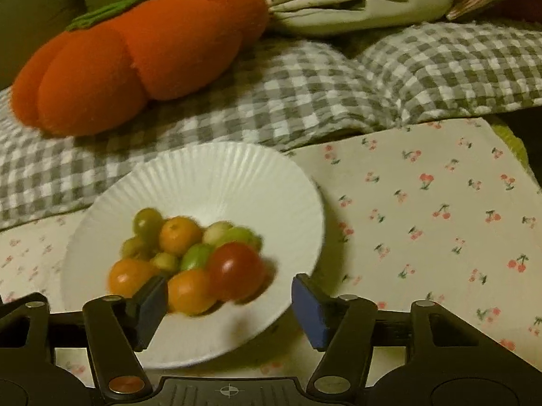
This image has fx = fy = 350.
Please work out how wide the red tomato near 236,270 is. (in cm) Something like 3.5 cm.
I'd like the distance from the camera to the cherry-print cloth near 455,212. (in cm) About 23.8 cm from the camera.
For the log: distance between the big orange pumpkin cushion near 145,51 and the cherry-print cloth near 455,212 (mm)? ~318 mm
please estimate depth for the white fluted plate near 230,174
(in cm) That's 31.1 cm.
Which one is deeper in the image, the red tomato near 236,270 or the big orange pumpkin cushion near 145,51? the big orange pumpkin cushion
